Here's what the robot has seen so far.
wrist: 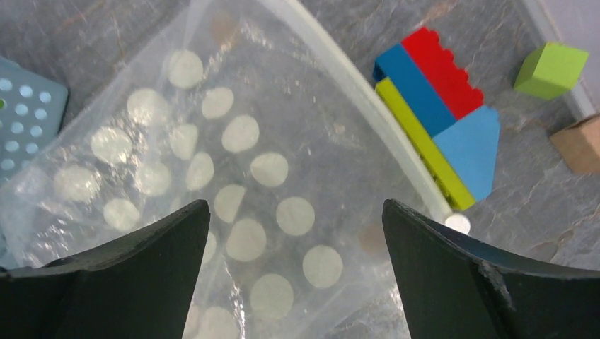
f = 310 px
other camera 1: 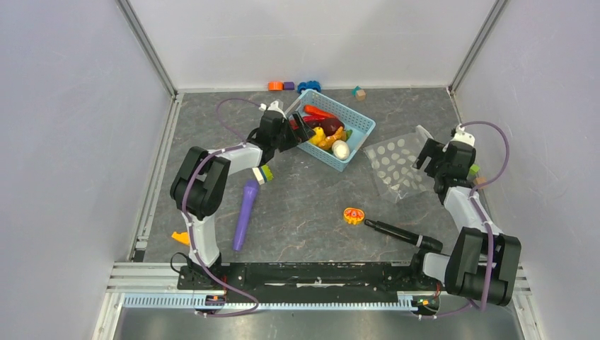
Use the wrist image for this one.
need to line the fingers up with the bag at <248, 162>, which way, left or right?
left
